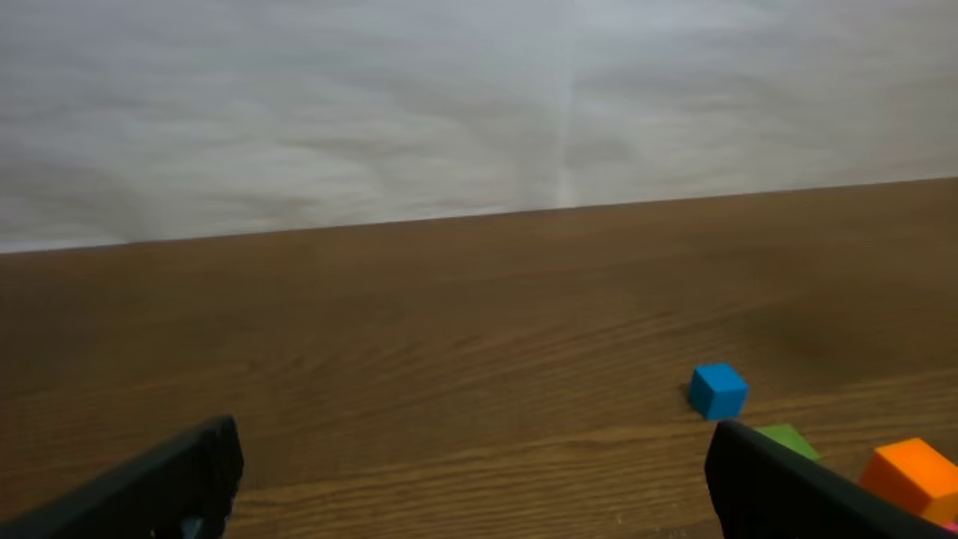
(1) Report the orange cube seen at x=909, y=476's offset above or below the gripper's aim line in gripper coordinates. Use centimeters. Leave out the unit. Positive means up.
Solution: -12
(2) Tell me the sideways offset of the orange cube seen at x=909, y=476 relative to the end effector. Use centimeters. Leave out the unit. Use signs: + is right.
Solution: +21
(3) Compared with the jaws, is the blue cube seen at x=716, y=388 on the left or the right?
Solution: right
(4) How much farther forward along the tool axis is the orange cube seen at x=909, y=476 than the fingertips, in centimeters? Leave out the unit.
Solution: 11
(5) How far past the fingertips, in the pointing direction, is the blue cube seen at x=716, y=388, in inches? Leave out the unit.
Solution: 8
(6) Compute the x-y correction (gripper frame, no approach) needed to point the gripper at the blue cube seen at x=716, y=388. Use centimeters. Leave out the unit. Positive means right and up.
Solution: [+16, -14]
